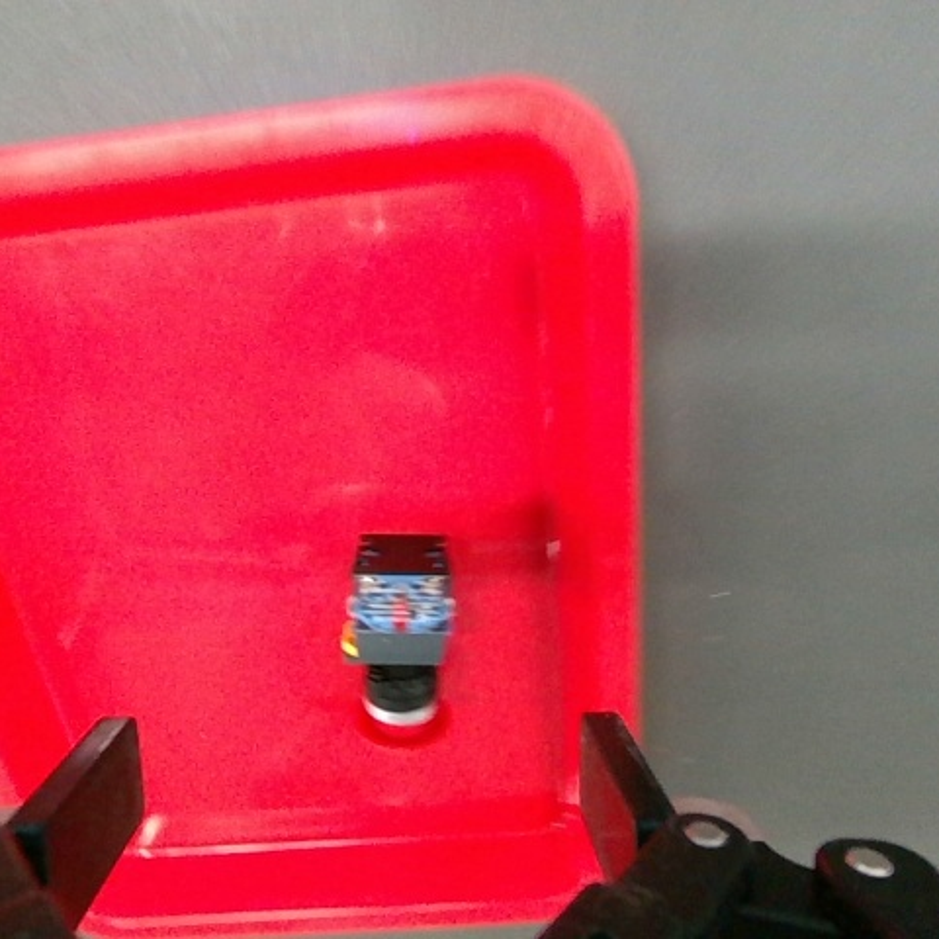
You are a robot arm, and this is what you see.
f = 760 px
TCP to the red tray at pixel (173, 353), side/vertical/depth components in centimeters? 7.1cm left, 9.6cm up and 10.4cm forward, gripper frame.
Determine the axial distance between the fingertips and the red-capped button. Measure in centimeters. Approx. 10.5cm.
Gripper needs to face the red-capped button. What's the shift across and up/down in centimeters? 0.7cm right and 0.2cm up to line up with the red-capped button.
